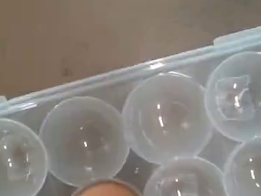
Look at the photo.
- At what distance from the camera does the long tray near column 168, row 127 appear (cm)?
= 17.1
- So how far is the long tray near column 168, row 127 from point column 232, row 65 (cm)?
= 5.0
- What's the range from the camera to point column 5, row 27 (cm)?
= 18.8
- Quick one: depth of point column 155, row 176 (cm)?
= 16.5
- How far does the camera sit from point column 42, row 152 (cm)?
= 16.5
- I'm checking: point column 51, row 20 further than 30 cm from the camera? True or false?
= false
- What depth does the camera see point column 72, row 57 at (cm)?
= 18.9
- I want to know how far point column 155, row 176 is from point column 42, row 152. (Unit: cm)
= 6.7
